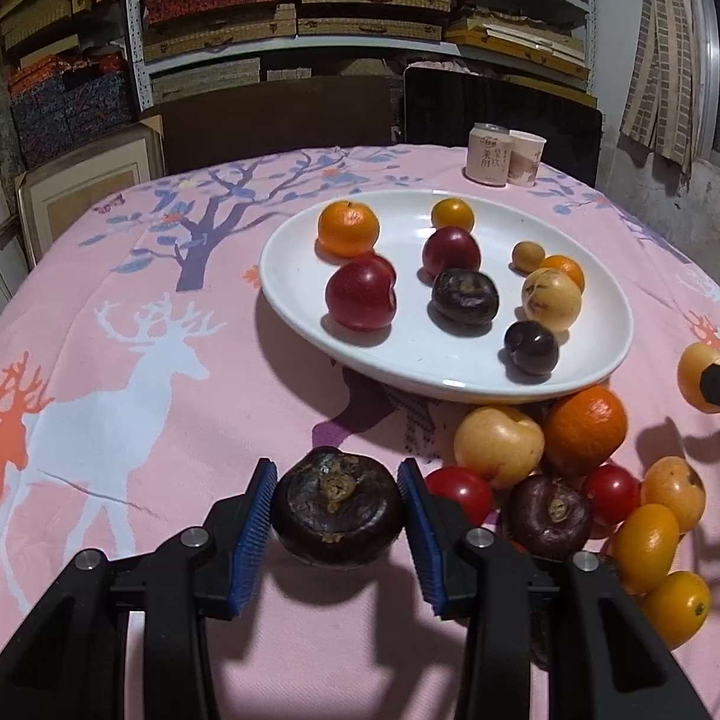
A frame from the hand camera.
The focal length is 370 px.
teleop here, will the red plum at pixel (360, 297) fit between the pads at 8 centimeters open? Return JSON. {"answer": true}
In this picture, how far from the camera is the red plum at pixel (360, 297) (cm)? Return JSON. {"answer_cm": 18.2}
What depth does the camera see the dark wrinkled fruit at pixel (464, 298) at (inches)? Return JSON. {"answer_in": 7.7}
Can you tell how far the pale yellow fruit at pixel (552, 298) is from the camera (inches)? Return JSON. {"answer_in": 7.1}
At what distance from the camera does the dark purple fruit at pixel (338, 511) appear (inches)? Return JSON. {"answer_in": 3.9}
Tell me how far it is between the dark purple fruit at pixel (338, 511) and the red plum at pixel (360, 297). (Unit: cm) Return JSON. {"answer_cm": 11.5}
